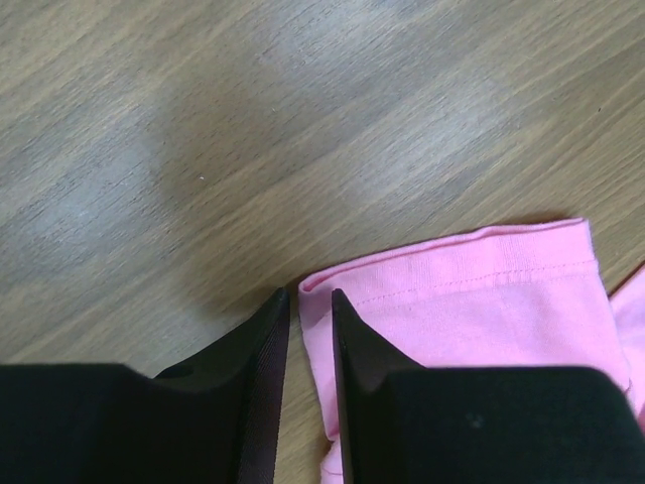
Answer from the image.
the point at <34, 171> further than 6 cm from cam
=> Yes.
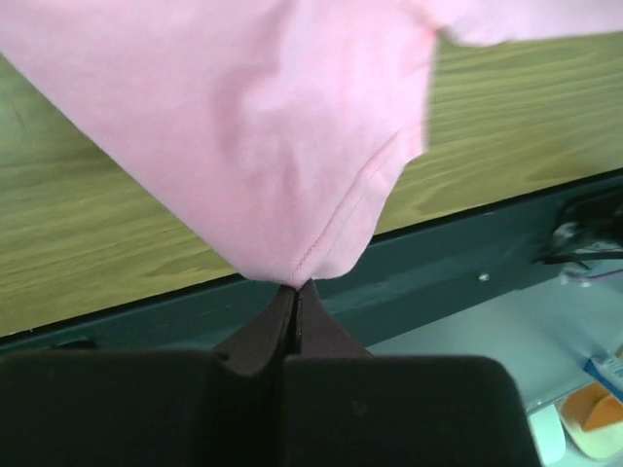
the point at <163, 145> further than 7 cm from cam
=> Yes.
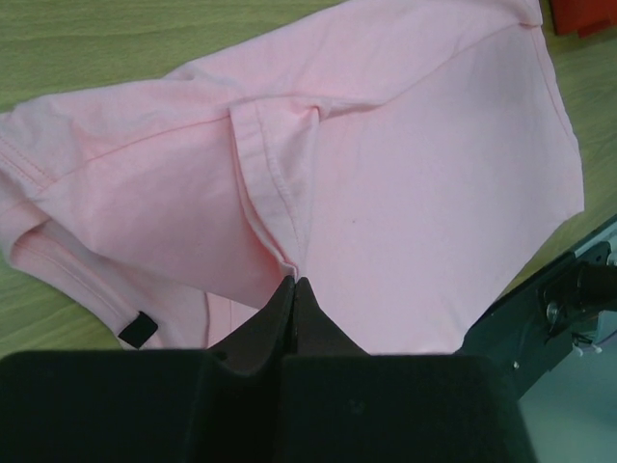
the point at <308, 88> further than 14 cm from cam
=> Yes.
